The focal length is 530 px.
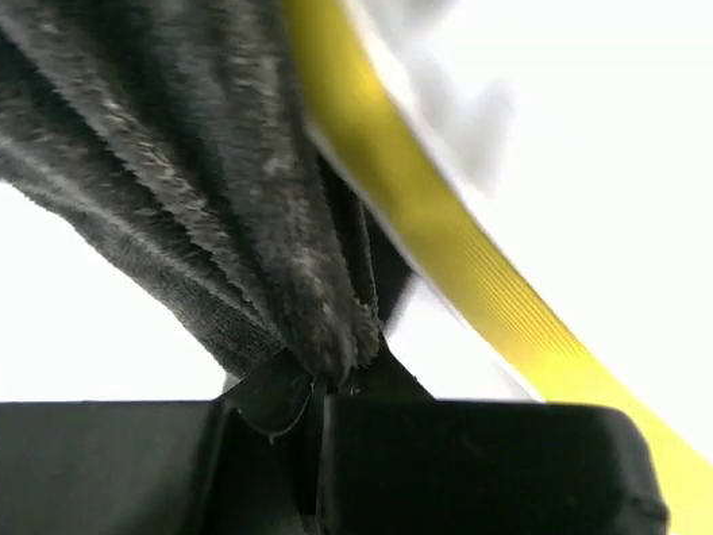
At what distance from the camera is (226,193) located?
0.117 meters

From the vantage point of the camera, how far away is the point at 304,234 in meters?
0.113

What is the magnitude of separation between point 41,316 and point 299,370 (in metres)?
0.180

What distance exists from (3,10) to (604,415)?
0.132 meters

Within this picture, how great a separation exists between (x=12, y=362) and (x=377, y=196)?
0.626 ft

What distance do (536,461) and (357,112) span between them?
9.5 cm

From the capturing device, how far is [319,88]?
11.3 cm

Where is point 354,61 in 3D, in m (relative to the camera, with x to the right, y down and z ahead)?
(0.000, -0.043, 0.110)

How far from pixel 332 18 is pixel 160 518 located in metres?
0.101

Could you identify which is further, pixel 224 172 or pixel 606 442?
pixel 224 172

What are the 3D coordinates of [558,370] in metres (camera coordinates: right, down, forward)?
(0.052, 0.027, 0.135)

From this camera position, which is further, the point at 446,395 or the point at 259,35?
the point at 446,395

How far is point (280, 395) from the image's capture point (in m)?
0.084

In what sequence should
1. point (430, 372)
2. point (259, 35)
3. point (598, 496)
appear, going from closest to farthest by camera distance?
point (598, 496) < point (259, 35) < point (430, 372)

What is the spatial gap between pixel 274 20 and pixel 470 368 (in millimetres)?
199

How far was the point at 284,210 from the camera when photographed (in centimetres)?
11.2

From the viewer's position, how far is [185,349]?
23.9 cm

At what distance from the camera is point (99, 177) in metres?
0.128

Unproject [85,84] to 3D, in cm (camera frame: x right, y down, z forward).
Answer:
(-5.8, -3.9, 11.4)

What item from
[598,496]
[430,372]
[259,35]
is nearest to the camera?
[598,496]

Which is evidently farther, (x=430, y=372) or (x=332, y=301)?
(x=430, y=372)

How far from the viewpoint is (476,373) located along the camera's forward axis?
26.4 cm

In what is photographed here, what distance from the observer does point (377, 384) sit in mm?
89
